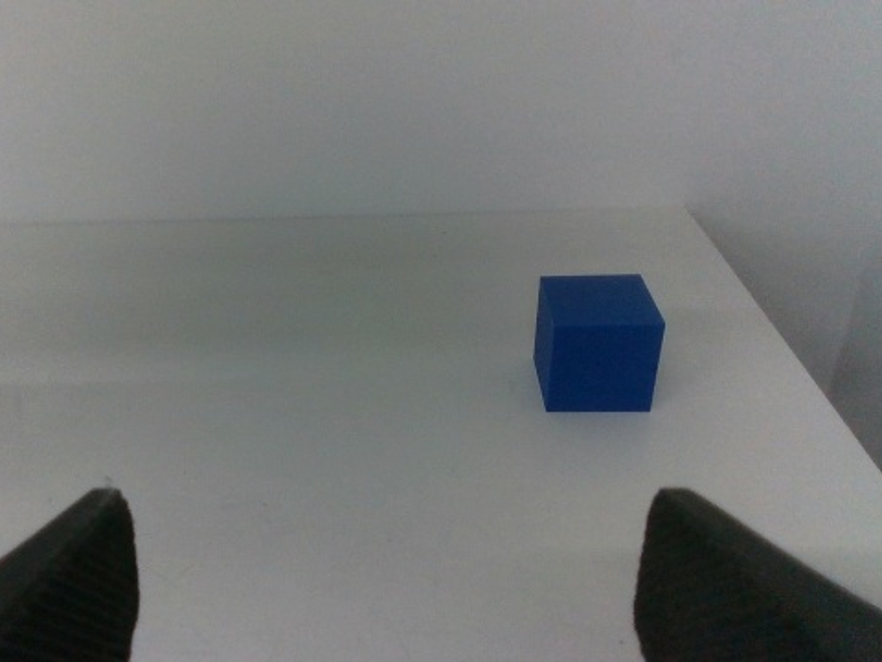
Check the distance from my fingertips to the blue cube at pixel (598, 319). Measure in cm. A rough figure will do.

Distance from the fingertips to the blue cube at pixel (598, 319): 30 cm.

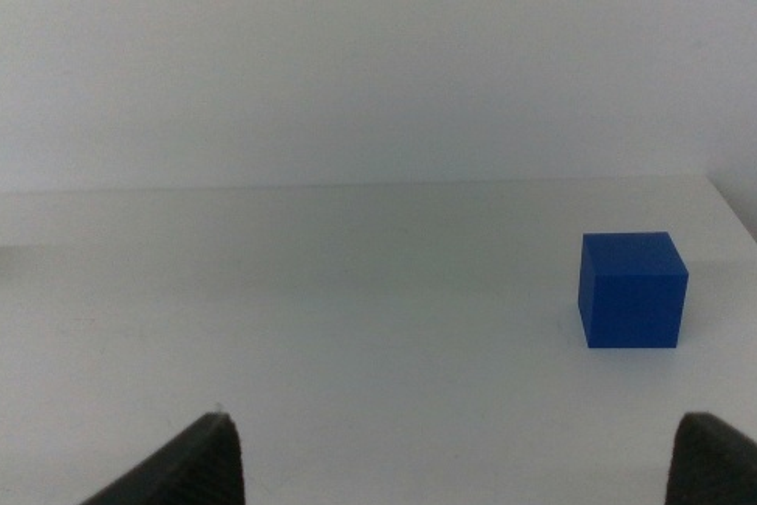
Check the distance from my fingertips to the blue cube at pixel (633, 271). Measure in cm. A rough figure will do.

Distance from the fingertips to the blue cube at pixel (633, 271): 30 cm.

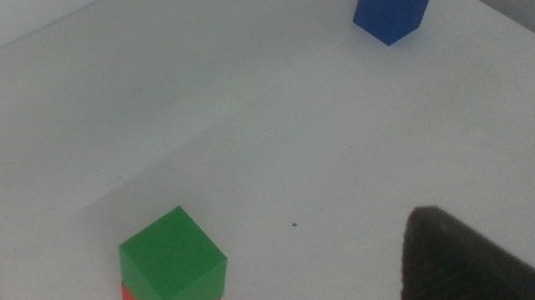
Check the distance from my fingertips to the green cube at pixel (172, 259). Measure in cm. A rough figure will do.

Distance from the fingertips to the green cube at pixel (172, 259): 32 cm.

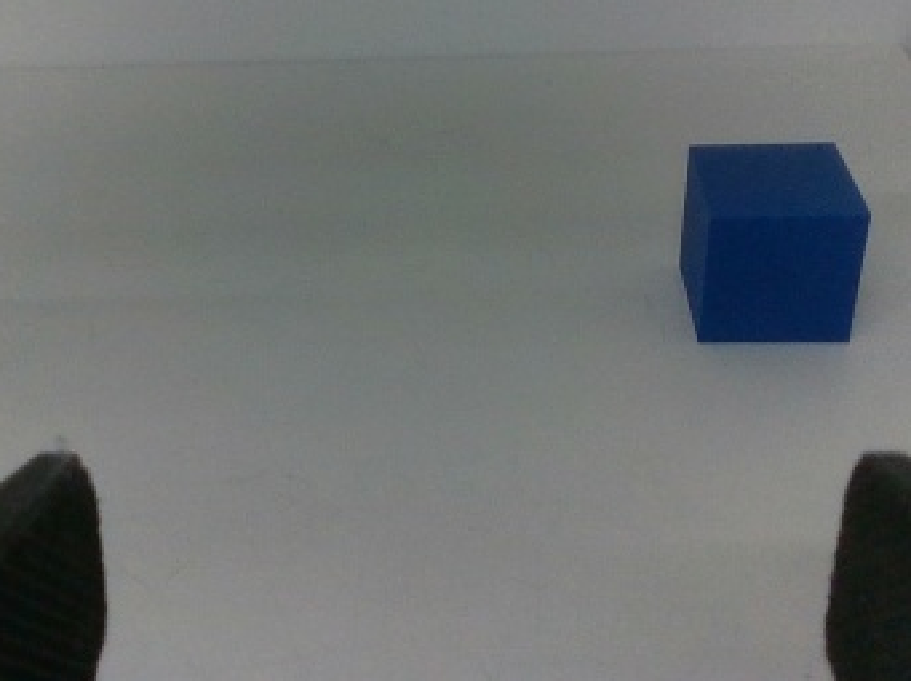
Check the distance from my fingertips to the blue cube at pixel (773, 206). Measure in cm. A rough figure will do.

Distance from the fingertips to the blue cube at pixel (773, 206): 30 cm.

